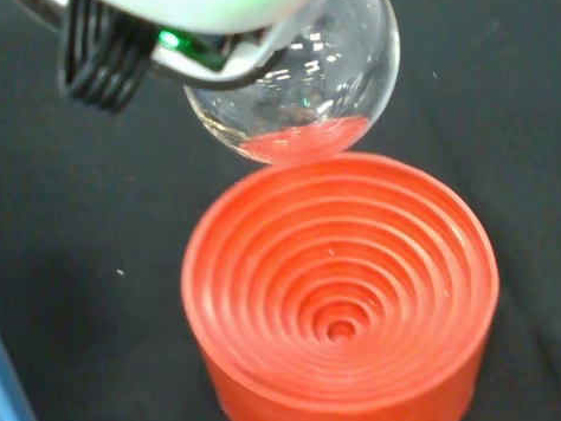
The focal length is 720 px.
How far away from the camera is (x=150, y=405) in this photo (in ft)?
0.862

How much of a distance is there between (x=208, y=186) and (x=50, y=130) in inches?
3.21

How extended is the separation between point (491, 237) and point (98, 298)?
0.159 metres

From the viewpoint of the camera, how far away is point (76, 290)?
0.945 ft

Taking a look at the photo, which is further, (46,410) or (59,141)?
(59,141)

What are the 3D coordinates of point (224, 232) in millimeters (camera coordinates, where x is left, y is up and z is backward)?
(19, -7, -238)

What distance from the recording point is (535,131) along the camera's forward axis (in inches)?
12.45

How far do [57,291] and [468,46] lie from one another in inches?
8.40

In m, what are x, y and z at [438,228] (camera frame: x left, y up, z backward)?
(-0.052, -0.006, -0.238)

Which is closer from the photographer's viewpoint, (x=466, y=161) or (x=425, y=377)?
(x=425, y=377)

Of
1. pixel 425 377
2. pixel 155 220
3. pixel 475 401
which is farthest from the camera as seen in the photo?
pixel 155 220

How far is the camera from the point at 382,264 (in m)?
0.246

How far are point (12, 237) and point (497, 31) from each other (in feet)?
0.779

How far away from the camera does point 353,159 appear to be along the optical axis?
0.246m

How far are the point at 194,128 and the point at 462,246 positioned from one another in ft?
0.490

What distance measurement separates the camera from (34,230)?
0.305 metres

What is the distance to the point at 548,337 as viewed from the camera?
0.886ft

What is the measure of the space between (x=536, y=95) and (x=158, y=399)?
209 millimetres

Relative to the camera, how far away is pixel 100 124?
1.104ft

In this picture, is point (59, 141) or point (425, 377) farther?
point (59, 141)

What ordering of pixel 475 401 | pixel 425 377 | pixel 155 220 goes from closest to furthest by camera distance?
pixel 425 377 < pixel 475 401 < pixel 155 220

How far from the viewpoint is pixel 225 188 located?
1.027 ft

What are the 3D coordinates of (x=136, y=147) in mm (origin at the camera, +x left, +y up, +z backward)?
(65, 29, -328)
